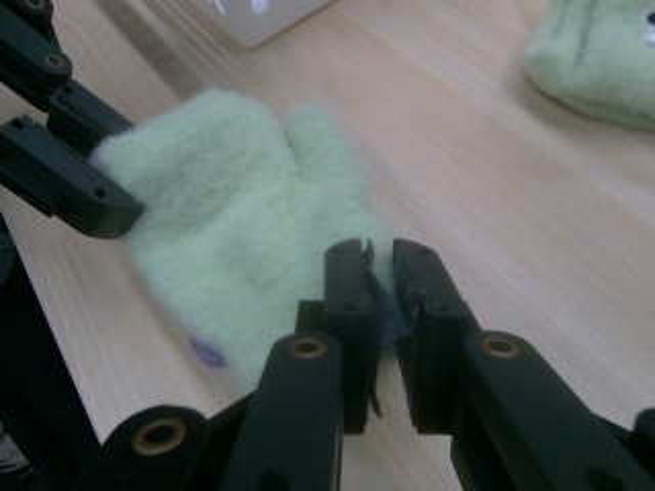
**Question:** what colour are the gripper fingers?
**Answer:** black

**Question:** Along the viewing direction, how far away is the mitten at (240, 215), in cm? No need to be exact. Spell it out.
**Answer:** twelve centimetres

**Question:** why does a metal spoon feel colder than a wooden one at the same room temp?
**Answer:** Metal conducts heat away from your hand faster than wood does.

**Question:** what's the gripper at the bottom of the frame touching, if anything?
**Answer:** a fuzzy mitten

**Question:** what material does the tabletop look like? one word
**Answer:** wood

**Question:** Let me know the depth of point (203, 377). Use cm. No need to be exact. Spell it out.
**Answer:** fifteen centimetres

